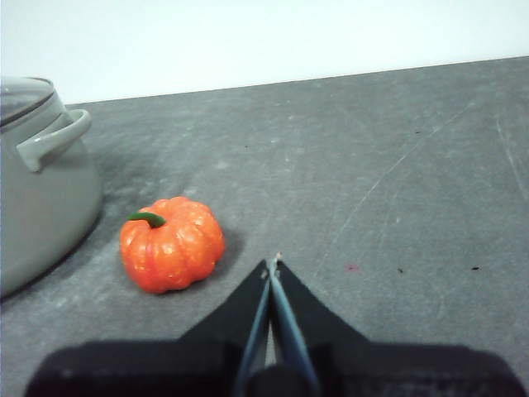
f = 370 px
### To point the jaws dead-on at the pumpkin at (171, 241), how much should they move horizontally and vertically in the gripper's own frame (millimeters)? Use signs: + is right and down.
[-73, 58]

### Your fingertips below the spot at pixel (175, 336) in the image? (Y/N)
N

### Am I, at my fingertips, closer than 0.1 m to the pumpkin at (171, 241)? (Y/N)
N

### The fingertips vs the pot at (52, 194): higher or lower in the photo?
lower

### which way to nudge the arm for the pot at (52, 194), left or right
left

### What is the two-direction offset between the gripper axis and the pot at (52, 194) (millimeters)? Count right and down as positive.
[-182, 39]

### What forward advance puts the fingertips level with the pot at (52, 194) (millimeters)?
178

